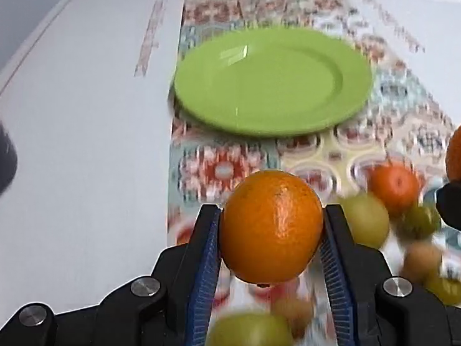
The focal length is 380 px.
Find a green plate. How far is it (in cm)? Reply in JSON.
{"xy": [266, 81], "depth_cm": 43.4}
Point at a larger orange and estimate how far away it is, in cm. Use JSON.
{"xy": [273, 216], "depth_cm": 9.8}
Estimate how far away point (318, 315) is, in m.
0.224
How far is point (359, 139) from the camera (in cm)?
36.0
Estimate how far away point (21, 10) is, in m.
1.280
